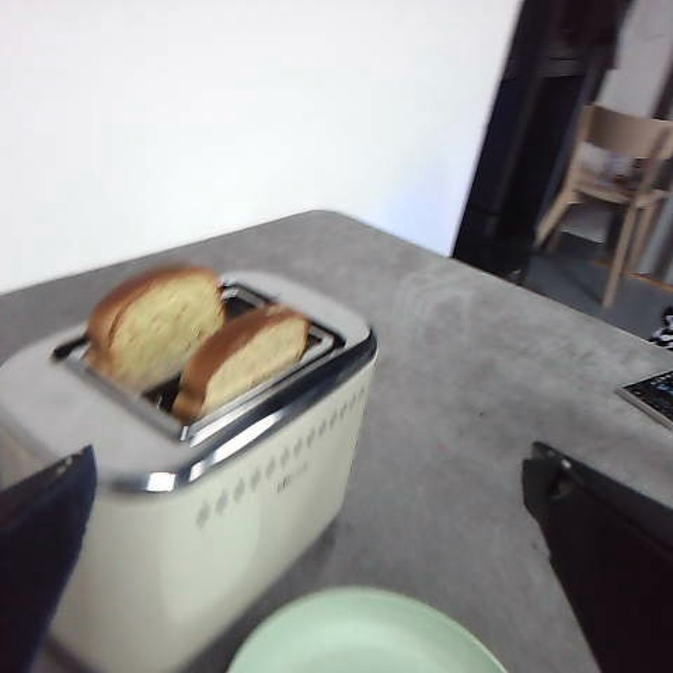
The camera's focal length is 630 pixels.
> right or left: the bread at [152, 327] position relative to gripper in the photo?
left
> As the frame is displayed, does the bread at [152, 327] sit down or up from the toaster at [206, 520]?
up
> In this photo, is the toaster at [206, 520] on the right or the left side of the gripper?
left
